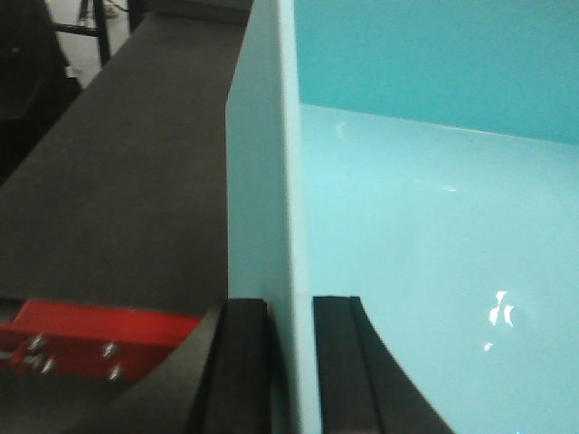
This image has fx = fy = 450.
Query: Depth reading at the spot at pixel <489, 151>? Use a full sentence.
Result: The spot at pixel <489, 151> appears at a camera distance of 0.267 m.
Query: Report the point-to-point distance between the spot at pixel <489, 151> and the spot at pixel <85, 177>. Use a full sentence.
Result: The distance separating the spot at pixel <489, 151> and the spot at pixel <85, 177> is roughly 0.574 m.
Query: What's the depth to the spot at pixel <375, 401>? Use a full sentence.
Result: Seen from the camera, the spot at pixel <375, 401> lies at a depth of 0.075 m.
Query: How far into the scene is the belt at <118, 154>, counting from the camera? Use a full sentence.
Result: The range from the camera to the belt at <118, 154> is 0.722 m.
Query: From the camera's viewpoint, is the spot at pixel <85, 177> closer in than the spot at pixel <516, 417>?
Result: No
Query: What's the camera's distance to the bin at <434, 227>? Use a full sentence.
Result: Measured from the camera, the bin at <434, 227> is 0.237 m away.
